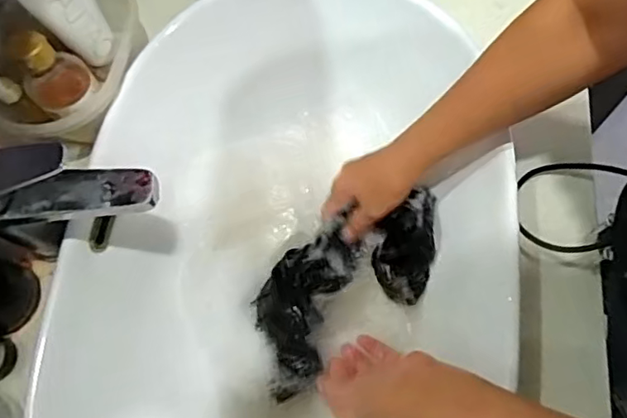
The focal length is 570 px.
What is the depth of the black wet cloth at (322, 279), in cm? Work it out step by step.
Edges: (264, 336), (436, 198)
Real size ≈ 22.1 cm
Apparent size = sqrt((436 - 264)^2 + (336 - 198)^2) = 221 px
Distance = focal length * real size / apparent size = 570 * 22.1 / 221 = 57.0 cm
